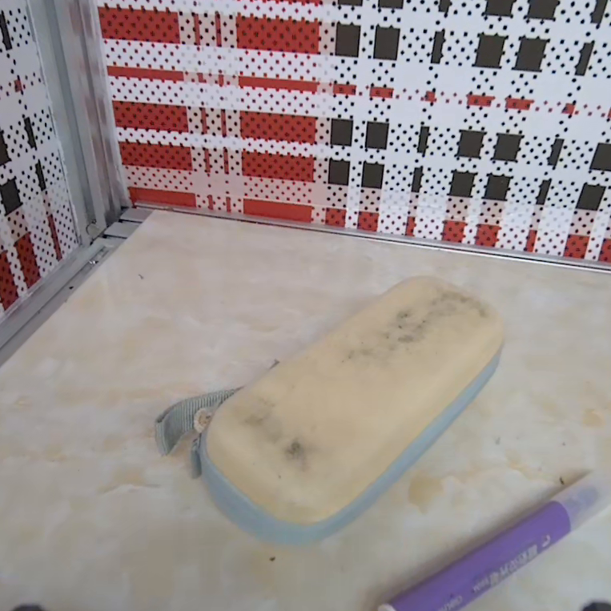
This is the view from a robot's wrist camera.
How distant is the soiled cream pencil case at [351, 401] from the eighth pen at [491, 568]?
About 3.3 inches apart.

The soiled cream pencil case width?
Somewhere near 2.8 inches.

Longest visible extent of the soiled cream pencil case?
I'd say 6.7 inches.

How far is the soiled cream pencil case from where the picture was taken?
9.4 inches from the camera.

